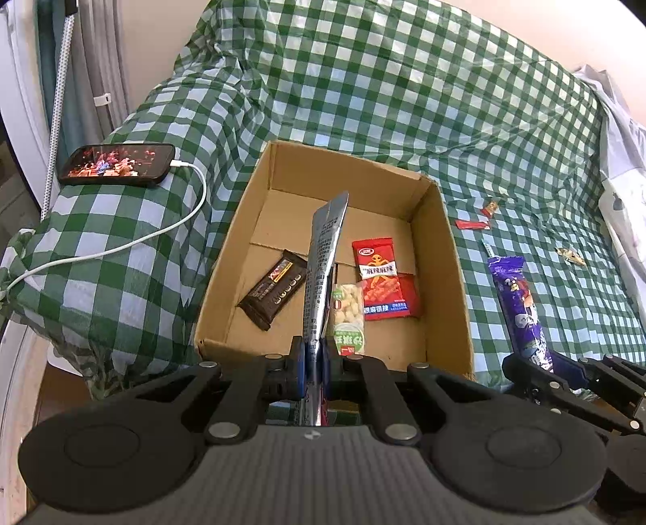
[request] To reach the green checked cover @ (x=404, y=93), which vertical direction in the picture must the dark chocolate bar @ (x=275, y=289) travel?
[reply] up
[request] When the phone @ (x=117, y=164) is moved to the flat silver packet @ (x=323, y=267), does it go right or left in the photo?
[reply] right
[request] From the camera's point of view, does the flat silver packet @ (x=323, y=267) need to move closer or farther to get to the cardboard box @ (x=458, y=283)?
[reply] farther
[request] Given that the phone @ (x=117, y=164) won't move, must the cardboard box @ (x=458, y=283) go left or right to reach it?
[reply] left
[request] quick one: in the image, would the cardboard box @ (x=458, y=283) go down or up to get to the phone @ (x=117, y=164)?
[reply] up
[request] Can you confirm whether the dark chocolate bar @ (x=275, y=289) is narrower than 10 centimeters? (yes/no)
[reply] Yes.
